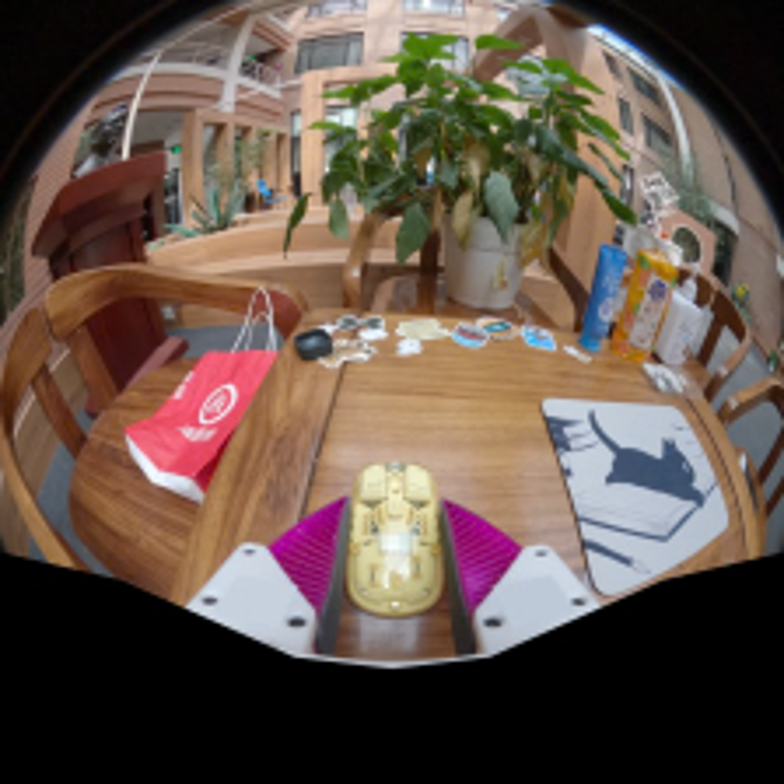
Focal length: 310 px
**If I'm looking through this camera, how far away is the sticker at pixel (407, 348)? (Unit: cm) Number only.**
35.9

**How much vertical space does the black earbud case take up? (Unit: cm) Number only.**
2.3

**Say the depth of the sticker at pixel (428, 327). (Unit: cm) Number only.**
39.9

